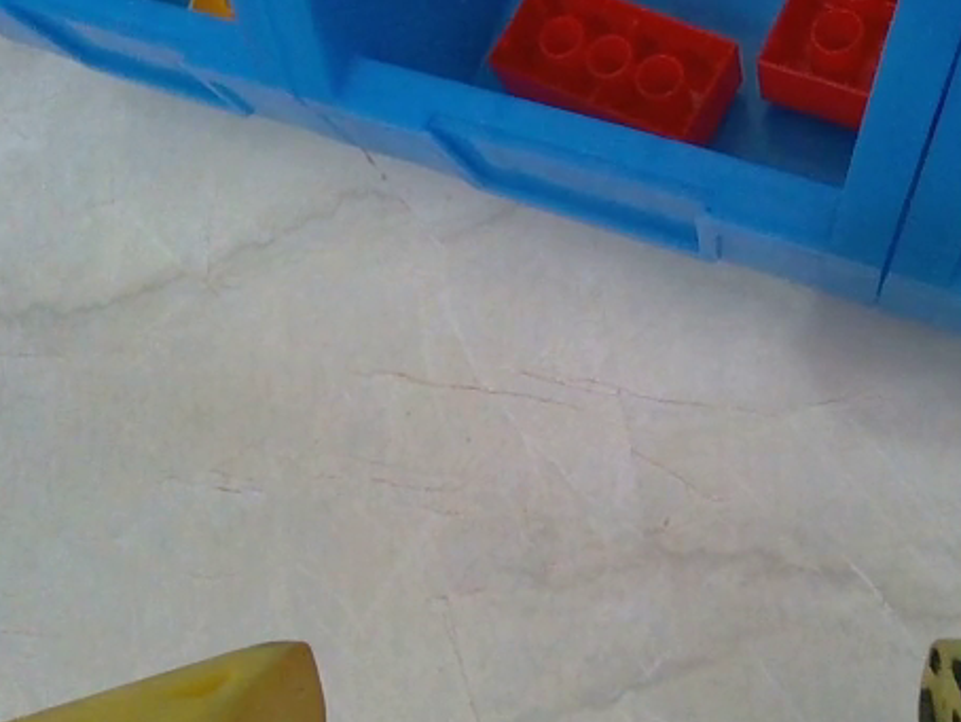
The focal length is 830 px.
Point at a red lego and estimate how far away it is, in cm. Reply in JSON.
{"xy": [585, 51], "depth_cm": 23.1}
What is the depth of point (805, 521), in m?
0.216
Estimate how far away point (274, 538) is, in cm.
25.1
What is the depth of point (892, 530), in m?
0.211
